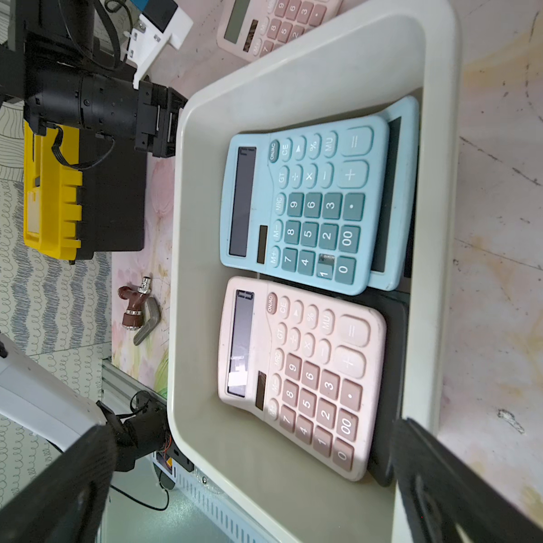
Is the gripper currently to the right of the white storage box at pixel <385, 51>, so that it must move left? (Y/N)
N
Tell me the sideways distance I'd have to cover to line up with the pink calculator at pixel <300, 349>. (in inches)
Just about 1.6 in right.
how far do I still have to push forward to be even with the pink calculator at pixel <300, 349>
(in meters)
Around 0.132 m forward.
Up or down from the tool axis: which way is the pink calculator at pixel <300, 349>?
To aim directly at the pink calculator at pixel <300, 349>, the end effector must shift, in its own frame, down.
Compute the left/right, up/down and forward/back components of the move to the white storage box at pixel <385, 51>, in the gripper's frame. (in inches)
It's 2.9 in right, 4.4 in up and 5.4 in forward in the gripper's frame.
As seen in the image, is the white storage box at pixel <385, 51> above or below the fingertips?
The white storage box at pixel <385, 51> appears above the fingertips in the image.
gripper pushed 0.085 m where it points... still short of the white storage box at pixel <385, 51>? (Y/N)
Y
